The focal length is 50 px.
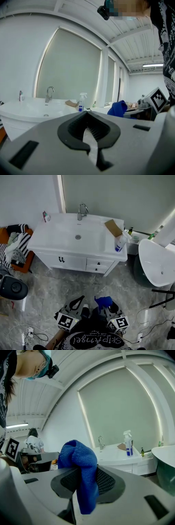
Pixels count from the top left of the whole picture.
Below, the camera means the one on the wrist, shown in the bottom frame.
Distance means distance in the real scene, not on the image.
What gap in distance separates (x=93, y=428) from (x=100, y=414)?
0.38 meters

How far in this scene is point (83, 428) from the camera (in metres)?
1.25

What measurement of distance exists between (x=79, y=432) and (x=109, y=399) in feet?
3.50

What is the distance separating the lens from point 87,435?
120.7 cm

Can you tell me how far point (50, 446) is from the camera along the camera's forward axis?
2.69 metres

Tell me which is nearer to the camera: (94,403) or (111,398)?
(111,398)

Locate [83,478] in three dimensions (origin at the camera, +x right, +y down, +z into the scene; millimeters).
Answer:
(-8, 76, 81)

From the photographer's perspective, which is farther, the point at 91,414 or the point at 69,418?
the point at 69,418

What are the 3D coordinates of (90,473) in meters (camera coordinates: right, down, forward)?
(0.006, 0.066, 0.081)

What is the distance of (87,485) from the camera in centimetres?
7.7

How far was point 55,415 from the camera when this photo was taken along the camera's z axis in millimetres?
1940

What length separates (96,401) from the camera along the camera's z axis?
1.12 metres

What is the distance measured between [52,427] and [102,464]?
2.70 meters

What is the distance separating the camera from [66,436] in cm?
163.5

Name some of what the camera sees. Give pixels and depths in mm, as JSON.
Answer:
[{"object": "blue cloth", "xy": [80, 465], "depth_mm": 81}]

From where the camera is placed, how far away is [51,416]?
2189 millimetres

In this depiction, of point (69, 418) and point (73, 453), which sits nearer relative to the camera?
point (73, 453)

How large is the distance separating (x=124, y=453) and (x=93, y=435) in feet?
2.80
